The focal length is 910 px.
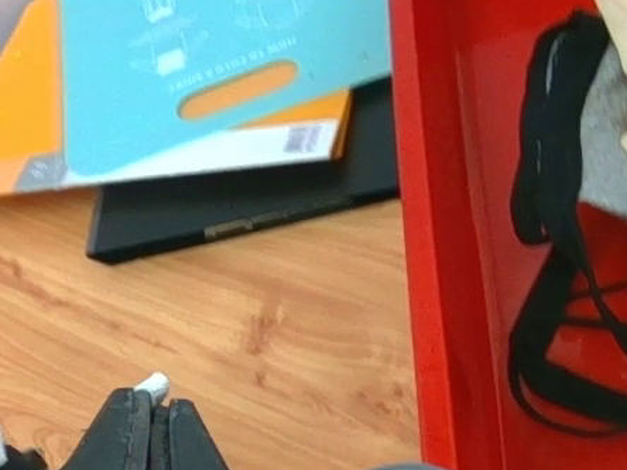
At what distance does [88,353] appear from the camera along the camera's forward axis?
0.554 meters

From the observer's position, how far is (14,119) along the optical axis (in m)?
0.676

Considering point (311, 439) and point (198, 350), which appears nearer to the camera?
point (311, 439)

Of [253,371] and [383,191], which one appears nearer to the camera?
[253,371]

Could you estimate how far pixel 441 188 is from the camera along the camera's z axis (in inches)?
18.16

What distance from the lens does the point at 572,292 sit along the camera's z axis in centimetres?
46.1

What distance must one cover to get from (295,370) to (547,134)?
173 millimetres

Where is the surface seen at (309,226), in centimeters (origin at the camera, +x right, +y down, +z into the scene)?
(-0.4, -0.4, 55.3)

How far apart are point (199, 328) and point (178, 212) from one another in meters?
0.085

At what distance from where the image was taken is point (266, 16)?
2.176ft

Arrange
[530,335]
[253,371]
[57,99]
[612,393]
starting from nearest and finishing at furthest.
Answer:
[612,393], [530,335], [253,371], [57,99]

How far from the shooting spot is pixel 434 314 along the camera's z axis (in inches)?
15.48

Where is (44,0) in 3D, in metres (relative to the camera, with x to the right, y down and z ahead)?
(-0.235, -0.204, 0.784)

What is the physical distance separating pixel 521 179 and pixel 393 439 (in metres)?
0.136

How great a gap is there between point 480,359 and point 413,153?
102 millimetres

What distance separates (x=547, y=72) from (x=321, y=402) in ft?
0.639

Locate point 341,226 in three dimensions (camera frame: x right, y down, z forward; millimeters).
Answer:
(14, -4, 545)

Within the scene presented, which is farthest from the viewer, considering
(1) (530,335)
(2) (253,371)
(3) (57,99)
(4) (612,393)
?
(3) (57,99)

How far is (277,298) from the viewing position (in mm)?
529

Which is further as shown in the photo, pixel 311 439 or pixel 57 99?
pixel 57 99

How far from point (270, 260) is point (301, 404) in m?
0.102

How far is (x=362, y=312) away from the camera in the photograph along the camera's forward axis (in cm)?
50.4

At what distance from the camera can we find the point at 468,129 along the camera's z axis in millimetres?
551
